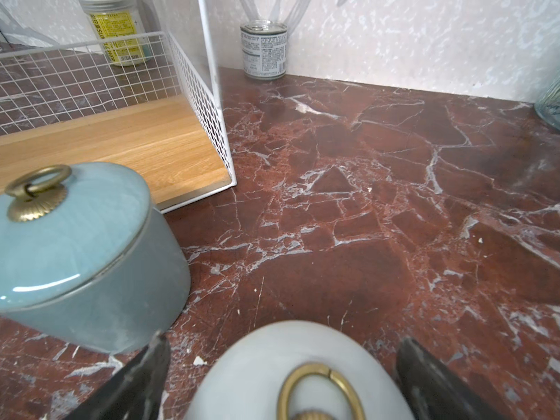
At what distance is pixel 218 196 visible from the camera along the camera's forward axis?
0.24m

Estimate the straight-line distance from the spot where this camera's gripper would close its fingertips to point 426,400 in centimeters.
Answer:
5.1

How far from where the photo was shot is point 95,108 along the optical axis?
1.123ft

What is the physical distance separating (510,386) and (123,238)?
0.762 ft

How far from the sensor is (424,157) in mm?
279

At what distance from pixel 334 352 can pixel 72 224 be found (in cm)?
11.6

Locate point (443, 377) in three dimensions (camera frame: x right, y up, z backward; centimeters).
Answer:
(4.9, -4.7, -7.0)

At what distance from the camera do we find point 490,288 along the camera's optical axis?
18.1 cm

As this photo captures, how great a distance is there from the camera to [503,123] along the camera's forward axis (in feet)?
1.07

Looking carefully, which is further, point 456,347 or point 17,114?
point 17,114

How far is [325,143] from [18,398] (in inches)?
12.50

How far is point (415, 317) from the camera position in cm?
16.7

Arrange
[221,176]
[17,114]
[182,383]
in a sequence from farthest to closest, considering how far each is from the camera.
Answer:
[17,114]
[221,176]
[182,383]

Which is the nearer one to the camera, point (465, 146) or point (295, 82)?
point (465, 146)

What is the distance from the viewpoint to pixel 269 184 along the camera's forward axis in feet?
0.82

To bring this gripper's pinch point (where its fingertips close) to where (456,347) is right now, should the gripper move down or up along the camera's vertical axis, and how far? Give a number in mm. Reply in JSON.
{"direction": "down", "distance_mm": 34}

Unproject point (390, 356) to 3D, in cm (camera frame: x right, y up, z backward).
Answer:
(7.2, -8.9, -15.2)

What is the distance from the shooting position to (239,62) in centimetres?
44.6

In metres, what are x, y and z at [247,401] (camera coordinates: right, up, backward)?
(-0.009, -0.051, -0.066)

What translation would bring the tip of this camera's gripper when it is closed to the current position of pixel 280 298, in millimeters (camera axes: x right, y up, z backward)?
(-1, -10, -81)

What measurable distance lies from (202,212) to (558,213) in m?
0.34

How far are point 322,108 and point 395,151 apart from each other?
123 mm

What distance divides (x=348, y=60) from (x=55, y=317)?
476 millimetres

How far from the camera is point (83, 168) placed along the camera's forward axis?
0.12 meters

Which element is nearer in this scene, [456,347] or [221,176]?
[456,347]

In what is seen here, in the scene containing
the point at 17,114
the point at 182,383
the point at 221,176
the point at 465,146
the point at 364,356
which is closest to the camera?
the point at 364,356

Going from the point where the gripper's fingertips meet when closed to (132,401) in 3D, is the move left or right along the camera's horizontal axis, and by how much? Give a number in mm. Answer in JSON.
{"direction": "left", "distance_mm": 46}
